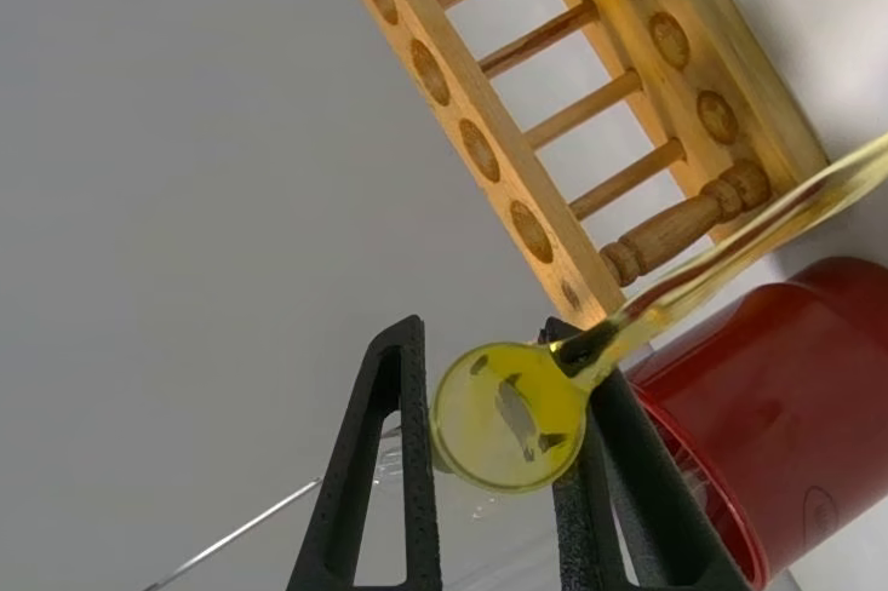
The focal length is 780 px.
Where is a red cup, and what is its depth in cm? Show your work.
Position in the image: (809, 389)
Opposite edges: (747, 294), (880, 500)
Apparent size = sqrt((880 - 747)**2 + (500 - 294)**2) = 245 px
Actual size ~ 7.5 cm
Distance = focal length * actual size / apparent size = 780 * 7.5 / 245 = 23.9 cm
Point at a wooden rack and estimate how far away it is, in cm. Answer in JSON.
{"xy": [653, 13], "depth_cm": 25.4}
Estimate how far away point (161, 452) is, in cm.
43.4
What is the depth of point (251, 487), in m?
0.440
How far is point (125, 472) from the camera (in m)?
0.432
